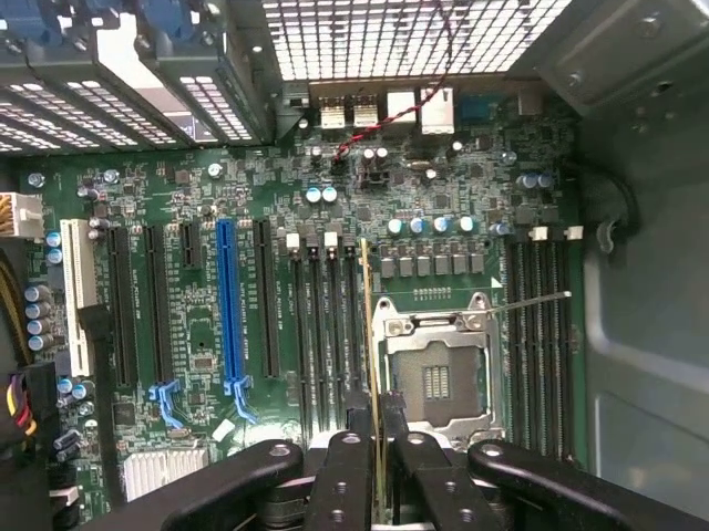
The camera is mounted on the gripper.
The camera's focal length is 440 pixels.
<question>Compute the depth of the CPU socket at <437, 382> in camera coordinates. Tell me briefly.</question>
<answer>Approximately 25.5 cm.</answer>
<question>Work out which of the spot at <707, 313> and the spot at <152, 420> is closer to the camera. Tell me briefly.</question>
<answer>The spot at <707, 313> is closer to the camera.</answer>
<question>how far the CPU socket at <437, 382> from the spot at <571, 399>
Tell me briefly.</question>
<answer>Roughly 8.1 cm.</answer>
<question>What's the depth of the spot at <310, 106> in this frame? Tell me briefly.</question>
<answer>About 24.4 cm.</answer>
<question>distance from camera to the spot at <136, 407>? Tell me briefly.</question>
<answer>25.0 cm, roughly.</answer>
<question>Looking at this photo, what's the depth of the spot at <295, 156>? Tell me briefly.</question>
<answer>25.1 cm from the camera.</answer>
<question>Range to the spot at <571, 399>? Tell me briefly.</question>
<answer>It's roughly 25.7 cm from the lens.</answer>
